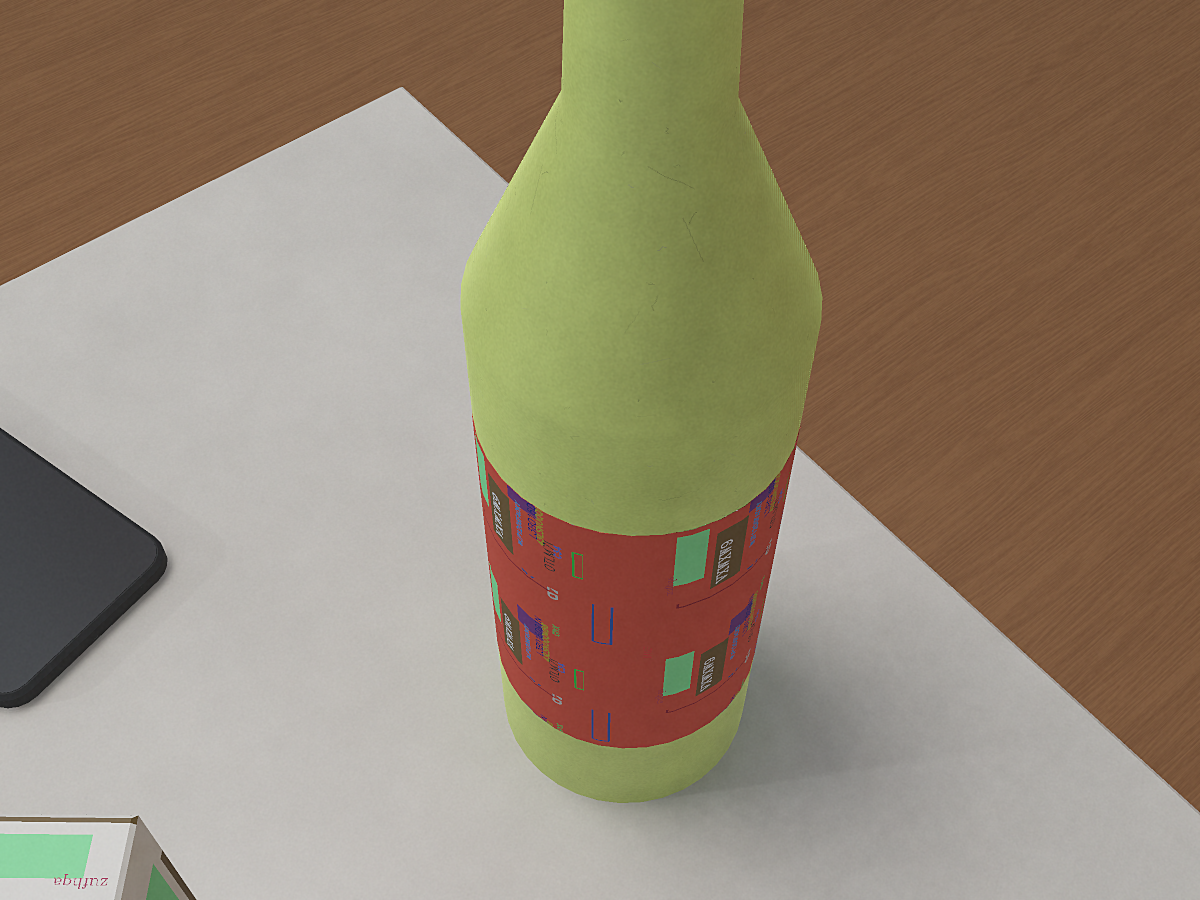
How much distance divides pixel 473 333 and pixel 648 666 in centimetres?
10.9

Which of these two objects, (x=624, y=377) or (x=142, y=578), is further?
(x=142, y=578)

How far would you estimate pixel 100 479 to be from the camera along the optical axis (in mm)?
493

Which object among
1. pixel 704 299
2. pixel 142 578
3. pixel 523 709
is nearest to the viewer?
pixel 704 299

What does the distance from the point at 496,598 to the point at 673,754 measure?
7.3 centimetres

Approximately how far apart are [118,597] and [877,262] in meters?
1.315

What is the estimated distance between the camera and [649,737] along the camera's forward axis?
0.388m

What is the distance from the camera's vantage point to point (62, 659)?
1.459 feet

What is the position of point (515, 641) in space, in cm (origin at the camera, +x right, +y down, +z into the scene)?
(-2.2, 5.1, 37.4)

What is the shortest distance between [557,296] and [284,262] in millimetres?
315

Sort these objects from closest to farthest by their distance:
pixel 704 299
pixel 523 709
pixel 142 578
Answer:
pixel 704 299, pixel 523 709, pixel 142 578

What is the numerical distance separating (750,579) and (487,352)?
9.8cm

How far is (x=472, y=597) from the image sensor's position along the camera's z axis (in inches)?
18.36

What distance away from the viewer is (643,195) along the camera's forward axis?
0.817 ft

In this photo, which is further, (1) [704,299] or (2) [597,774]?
(2) [597,774]

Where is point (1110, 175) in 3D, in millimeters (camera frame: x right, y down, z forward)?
(629, -338, 1739)

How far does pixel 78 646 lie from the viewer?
448 millimetres

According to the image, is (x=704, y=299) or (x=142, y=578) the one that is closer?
(x=704, y=299)

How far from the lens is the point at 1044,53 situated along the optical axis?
187.5 centimetres

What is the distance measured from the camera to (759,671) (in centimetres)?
45.1

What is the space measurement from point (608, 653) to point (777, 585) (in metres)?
0.134

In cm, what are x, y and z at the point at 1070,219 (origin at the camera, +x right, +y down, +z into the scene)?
(56.5, -27.7, 169.4)

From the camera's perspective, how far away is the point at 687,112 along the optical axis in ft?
0.784
